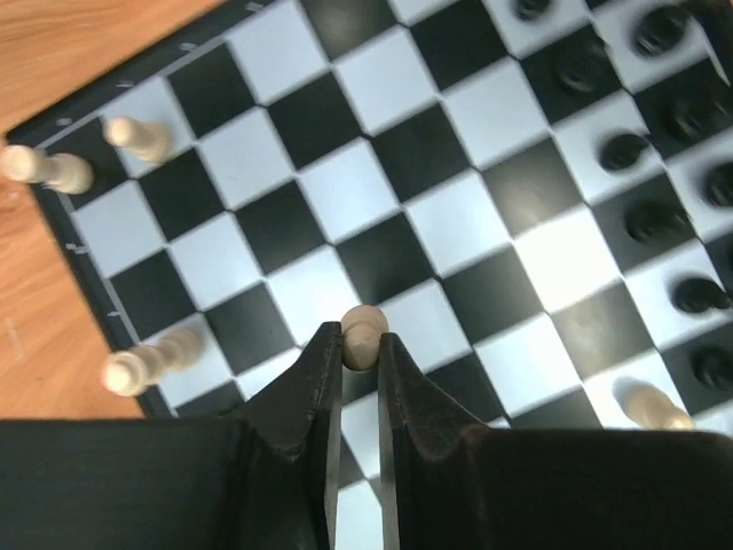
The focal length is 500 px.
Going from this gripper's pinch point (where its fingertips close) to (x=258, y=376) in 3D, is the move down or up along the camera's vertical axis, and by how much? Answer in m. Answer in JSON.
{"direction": "down", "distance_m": 0.023}

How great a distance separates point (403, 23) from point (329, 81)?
37mm

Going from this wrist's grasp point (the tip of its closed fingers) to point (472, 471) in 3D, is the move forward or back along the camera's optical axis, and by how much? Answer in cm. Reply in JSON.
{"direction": "back", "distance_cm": 11.3}

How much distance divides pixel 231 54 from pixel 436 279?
0.124 m

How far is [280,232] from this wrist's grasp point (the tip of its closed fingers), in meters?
0.074

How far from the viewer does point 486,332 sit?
198 millimetres

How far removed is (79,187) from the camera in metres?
0.207

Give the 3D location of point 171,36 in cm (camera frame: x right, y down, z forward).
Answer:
(-8.1, -9.9, 20.4)

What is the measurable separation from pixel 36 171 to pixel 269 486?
0.613 feet

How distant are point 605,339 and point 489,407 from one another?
0.053m

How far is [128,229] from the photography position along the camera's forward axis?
210 millimetres

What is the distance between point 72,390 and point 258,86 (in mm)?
168

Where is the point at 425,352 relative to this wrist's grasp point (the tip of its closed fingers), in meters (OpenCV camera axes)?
(0.025, 0.011, 0.052)

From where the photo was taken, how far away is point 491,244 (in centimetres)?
19.5

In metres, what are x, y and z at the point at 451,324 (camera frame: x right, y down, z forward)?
(0.034, 0.020, 0.199)

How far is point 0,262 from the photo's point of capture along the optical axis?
235 mm

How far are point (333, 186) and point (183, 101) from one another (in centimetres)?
7.2

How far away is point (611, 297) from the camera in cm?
19.2

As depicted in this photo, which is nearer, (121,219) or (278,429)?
(278,429)

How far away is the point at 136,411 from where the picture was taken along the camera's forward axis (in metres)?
0.233

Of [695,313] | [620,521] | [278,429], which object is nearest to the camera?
[620,521]

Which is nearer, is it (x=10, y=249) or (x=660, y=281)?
(x=660, y=281)

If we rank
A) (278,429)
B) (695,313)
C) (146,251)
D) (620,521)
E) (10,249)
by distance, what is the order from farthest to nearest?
(10,249) > (146,251) > (695,313) > (278,429) > (620,521)

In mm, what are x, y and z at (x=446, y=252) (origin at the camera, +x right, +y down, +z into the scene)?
(32, -9, 197)

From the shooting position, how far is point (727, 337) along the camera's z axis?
7.43 inches

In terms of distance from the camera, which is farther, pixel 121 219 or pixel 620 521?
pixel 121 219

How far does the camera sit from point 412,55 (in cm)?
19.4
